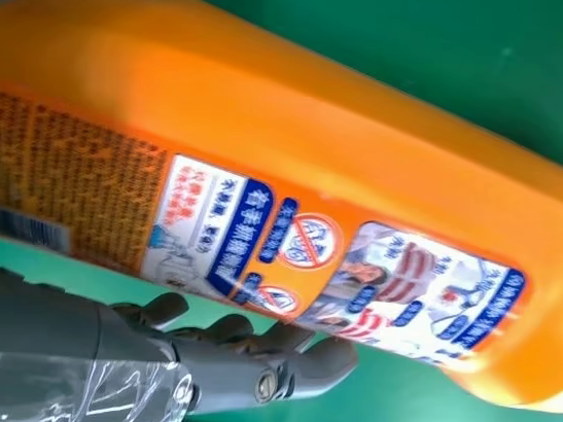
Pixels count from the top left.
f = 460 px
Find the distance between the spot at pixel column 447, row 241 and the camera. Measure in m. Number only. 0.128
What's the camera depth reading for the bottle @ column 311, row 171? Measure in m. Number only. 0.118
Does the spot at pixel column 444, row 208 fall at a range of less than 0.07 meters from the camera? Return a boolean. false
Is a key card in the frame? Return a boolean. false
